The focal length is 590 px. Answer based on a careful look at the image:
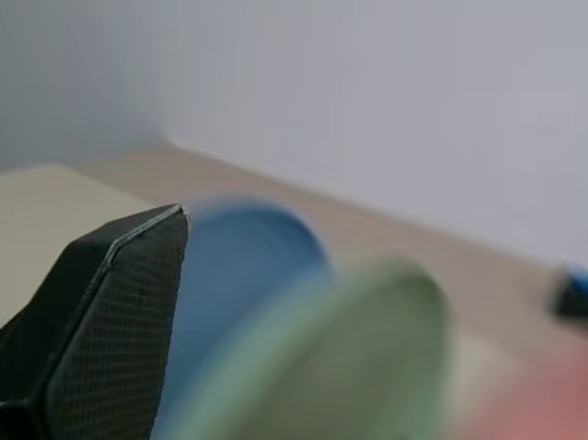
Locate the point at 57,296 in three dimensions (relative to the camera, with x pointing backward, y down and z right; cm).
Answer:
(-6.9, 0.9, -2.6)

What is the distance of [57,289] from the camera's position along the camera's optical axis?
0.070 m

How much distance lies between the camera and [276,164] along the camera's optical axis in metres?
0.843

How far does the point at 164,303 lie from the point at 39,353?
0.030 metres

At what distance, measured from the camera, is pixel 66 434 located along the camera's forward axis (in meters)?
0.062

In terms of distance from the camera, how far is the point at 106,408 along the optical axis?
0.070 metres

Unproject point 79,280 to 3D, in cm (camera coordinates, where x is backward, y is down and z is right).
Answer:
(-7.0, 0.7, -2.5)

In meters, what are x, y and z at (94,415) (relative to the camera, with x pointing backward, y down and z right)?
(-0.068, 0.021, -0.022)

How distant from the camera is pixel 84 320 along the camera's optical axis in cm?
6.6

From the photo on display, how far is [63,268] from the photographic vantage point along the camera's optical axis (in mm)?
73

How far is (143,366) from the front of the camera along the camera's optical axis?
82mm

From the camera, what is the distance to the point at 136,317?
80mm

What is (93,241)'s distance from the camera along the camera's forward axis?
0.078m
